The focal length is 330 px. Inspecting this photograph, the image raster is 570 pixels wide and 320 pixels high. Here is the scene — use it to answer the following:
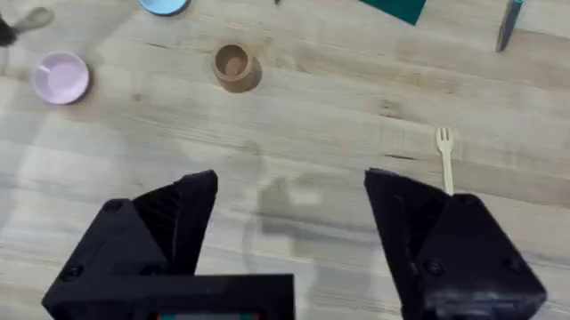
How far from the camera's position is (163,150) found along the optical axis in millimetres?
479

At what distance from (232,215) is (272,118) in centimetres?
15.6

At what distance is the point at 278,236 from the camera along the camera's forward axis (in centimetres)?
47.6

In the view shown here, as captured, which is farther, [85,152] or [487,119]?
[487,119]

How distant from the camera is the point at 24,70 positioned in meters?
0.479

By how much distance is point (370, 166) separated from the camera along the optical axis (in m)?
0.490

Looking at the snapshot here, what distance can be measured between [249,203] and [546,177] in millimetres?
458

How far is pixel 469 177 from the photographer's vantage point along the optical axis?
19.56 inches

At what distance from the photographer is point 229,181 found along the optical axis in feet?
1.574

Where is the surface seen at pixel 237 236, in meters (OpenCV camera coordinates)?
(-0.075, 0.118, 0.474)

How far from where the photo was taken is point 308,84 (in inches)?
19.61

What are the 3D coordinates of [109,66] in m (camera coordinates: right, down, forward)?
(-0.269, -0.134, 0.486)

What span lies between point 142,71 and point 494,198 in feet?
1.857

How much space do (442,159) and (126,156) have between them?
18.58 inches

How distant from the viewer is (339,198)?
485 mm

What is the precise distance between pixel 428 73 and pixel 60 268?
0.615 metres

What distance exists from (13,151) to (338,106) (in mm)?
479

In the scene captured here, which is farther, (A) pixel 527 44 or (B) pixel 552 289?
(A) pixel 527 44

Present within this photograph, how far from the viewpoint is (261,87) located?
0.494 meters

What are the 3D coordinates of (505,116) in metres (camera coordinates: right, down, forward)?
(0.338, -0.060, 0.508)
